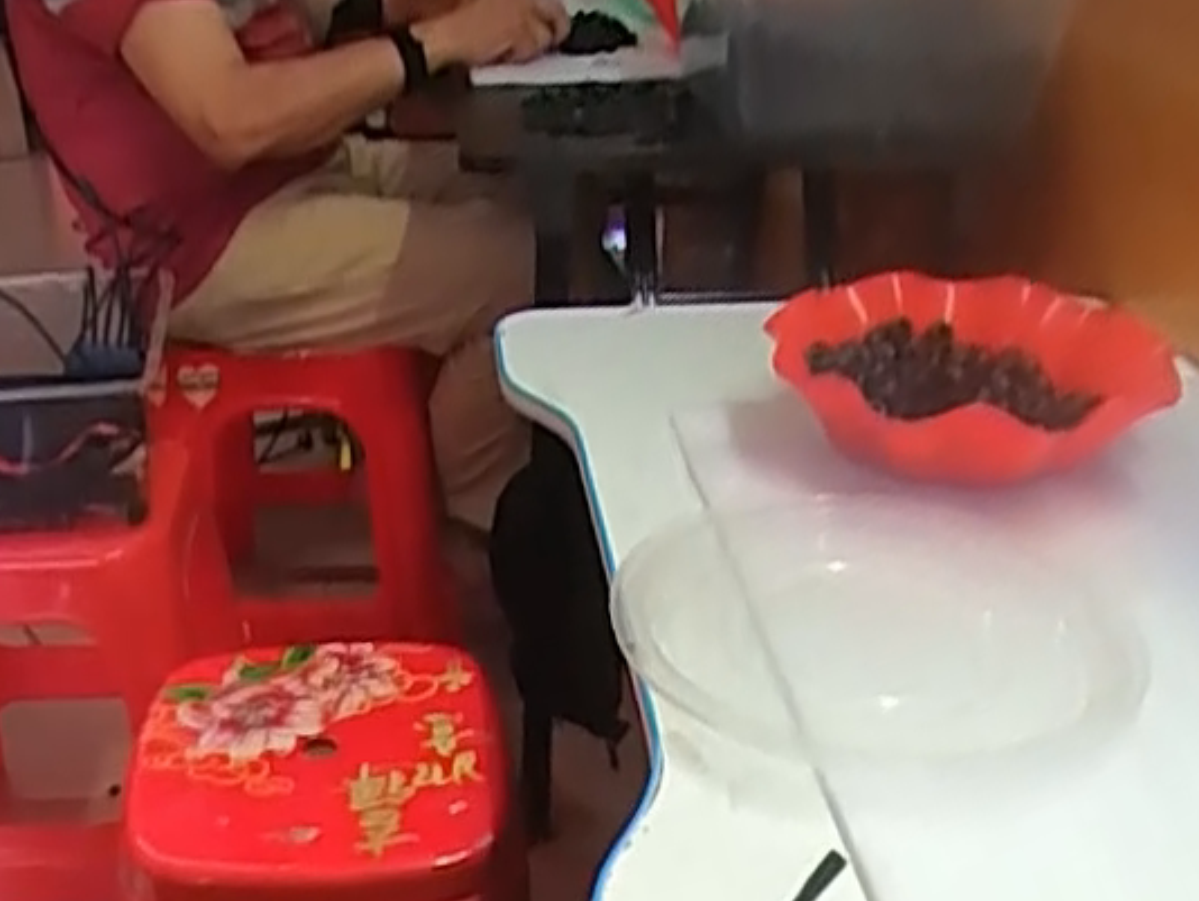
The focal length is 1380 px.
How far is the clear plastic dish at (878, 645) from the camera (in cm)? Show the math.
Edges: (619, 642), (1143, 645)
True span ≈ 25.1 cm
Span in the image = √((1143 - 619)² + (645 - 642)²) = 524 px
Depth = focal length × true span / span in the image = 1380 × 25.1 / 524 = 66.1 cm
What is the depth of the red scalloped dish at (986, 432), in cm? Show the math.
Edges: (770, 363), (1181, 392)
True span ≈ 24.1 cm
Span in the image = √((1181 - 770)² + (392 - 363)²) = 412 px
Depth = focal length × true span / span in the image = 1380 × 24.1 / 412 = 80.7 cm
